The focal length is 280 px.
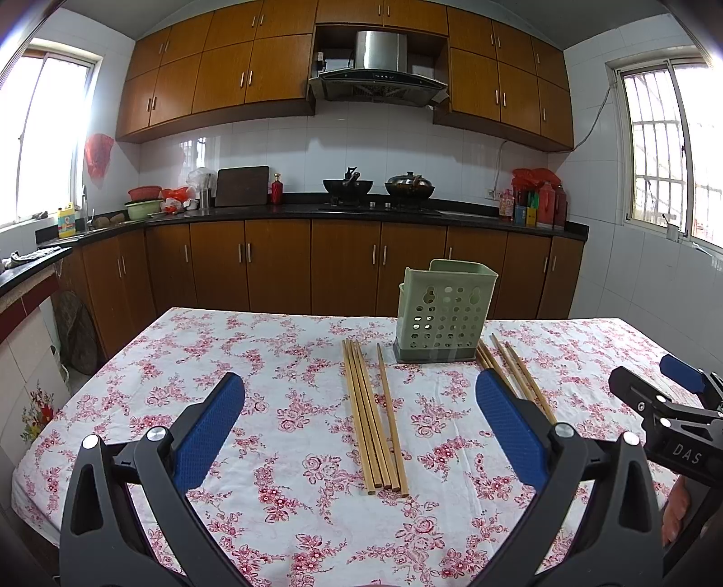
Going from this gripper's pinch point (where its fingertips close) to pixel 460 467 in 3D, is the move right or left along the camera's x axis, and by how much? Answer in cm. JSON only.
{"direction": "right", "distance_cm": 9.8}

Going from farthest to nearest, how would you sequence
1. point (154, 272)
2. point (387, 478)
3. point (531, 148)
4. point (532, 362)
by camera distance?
point (531, 148) → point (154, 272) → point (532, 362) → point (387, 478)

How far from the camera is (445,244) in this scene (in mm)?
1534

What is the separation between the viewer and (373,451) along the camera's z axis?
0.241m

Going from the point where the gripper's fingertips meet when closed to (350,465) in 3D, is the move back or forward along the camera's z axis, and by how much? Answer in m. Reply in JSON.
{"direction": "forward", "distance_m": 0.097}

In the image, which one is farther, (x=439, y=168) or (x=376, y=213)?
(x=439, y=168)

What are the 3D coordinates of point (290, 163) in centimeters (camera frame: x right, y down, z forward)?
(-51.8, -95.5, 184.9)

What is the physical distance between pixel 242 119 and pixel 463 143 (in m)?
1.718

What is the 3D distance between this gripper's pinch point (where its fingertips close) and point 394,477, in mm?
157

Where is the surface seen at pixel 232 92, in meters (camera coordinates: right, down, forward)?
(-0.833, -1.304, 1.311)

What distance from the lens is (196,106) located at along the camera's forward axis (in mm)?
1318

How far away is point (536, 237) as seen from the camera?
5.034 ft

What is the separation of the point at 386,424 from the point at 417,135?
2.075 meters

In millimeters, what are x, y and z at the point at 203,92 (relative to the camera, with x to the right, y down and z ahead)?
(-1063, -1358, 1283)

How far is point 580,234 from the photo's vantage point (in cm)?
157.3

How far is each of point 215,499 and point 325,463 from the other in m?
0.111

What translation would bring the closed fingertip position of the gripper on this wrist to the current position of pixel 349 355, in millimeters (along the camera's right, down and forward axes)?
(-17, 57, 280)

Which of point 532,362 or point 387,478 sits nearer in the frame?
point 387,478

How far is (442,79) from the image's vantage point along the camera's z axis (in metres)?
1.474

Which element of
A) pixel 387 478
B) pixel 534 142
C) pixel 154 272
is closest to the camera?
pixel 387 478

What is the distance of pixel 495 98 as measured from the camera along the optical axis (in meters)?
1.396

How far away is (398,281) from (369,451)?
4.553 ft

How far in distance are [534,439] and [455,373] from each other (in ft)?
1.083

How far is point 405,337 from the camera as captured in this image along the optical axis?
389 mm

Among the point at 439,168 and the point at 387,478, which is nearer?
the point at 387,478

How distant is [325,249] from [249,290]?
0.520 metres

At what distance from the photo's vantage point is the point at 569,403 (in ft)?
0.953
